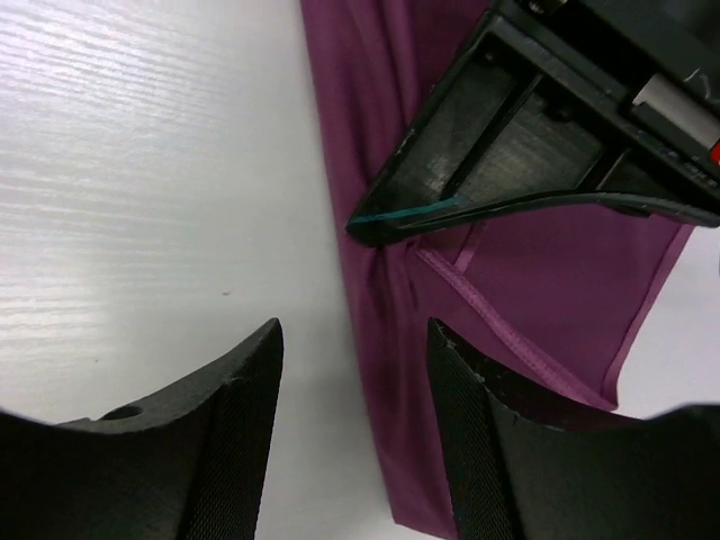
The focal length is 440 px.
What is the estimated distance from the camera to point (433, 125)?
0.466ft

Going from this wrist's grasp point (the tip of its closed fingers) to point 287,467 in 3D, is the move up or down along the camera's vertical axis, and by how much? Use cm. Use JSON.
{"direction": "down", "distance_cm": 6.1}

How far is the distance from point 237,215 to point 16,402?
0.304 feet

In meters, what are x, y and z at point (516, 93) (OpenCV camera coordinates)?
(0.049, -0.055, 0.136)

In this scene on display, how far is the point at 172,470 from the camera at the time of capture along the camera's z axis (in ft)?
0.21

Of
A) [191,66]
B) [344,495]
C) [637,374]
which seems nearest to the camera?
[191,66]

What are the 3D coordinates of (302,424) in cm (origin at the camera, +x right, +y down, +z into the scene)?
(-2.3, 6.4, 18.3)

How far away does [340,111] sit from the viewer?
172 mm

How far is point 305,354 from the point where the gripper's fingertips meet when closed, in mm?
39

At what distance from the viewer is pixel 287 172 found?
16.8 cm

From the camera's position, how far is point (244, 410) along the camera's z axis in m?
0.10

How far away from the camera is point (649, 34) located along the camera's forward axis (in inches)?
4.59

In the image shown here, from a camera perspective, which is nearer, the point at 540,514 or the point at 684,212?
the point at 540,514

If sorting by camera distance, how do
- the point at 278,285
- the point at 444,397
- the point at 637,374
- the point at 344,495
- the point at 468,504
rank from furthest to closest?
the point at 637,374, the point at 344,495, the point at 278,285, the point at 444,397, the point at 468,504

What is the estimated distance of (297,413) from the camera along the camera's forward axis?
181mm

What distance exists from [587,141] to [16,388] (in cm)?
19.9

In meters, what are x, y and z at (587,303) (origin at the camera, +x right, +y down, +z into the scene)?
(0.130, 0.018, 0.248)

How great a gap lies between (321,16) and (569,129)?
0.10 m

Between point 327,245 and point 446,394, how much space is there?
81mm

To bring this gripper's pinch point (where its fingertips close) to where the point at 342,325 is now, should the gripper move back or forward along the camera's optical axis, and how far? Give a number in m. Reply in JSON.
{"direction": "forward", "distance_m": 0.037}

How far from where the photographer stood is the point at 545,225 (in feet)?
0.74

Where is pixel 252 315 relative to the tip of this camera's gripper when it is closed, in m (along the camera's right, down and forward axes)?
(-0.039, -0.004, 0.020)

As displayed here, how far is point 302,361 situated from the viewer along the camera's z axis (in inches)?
7.08

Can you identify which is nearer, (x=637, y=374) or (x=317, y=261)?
(x=317, y=261)

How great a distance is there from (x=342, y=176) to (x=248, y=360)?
91 mm

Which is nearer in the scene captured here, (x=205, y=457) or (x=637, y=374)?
(x=205, y=457)

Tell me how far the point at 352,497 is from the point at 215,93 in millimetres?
177
